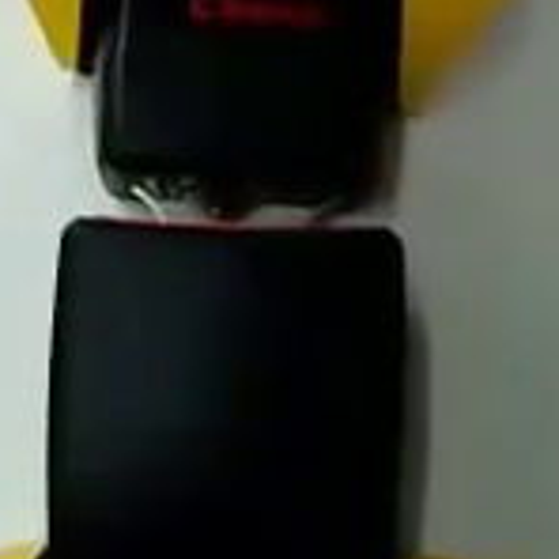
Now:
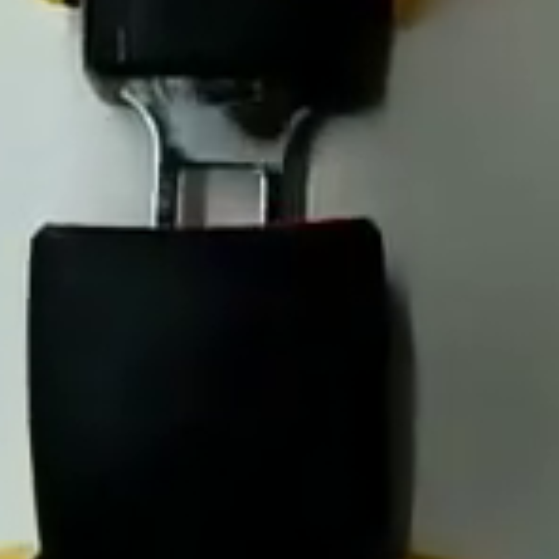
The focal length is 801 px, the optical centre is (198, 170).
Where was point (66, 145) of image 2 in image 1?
out of view
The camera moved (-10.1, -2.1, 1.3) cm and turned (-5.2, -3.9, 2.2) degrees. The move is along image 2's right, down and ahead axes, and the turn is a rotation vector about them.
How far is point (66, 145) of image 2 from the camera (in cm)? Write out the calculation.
In image 1: out of view, so can't triangulate
Estimated depth ≈ 14.7 cm
